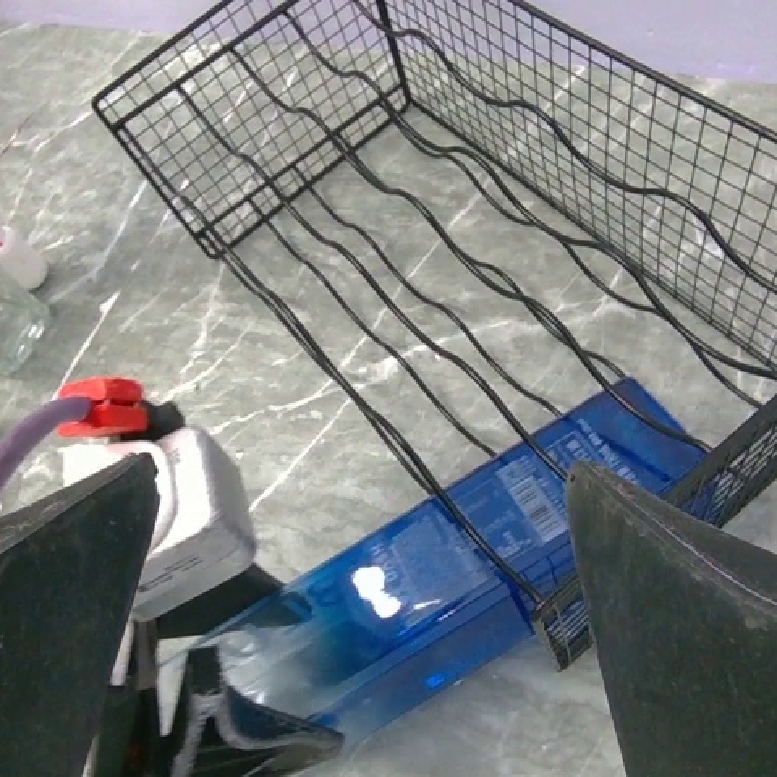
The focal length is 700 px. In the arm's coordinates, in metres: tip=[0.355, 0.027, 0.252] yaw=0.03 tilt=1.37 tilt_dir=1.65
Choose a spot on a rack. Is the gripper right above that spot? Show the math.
Rack: at (751, 254)
Where the gripper would land: (473, 613)
Error right in the picture: about 0.166 m
Error up in the picture: about 0.210 m
Picture right, in the arm's axes = (cos(yaw), sin(yaw)) = (cos(0.03), sin(0.03)) = (1.000, 0.030)
Picture up, in the arm's axes = (-sin(yaw), cos(yaw)) = (-0.030, 1.000)
Move = error right * picture right + error up * picture up = 0.166 * (1.000, 0.030) + 0.210 * (-0.030, 1.000) = (0.160, 0.215) m
New position = tip + move = (0.355, 0.027) + (0.160, 0.215) = (0.515, 0.242) m
Length of the move = sqrt(0.160^2 + 0.215^2) = 0.268 m
Lined up (within 0.02 m)? 0.268 >= 0.02, so no
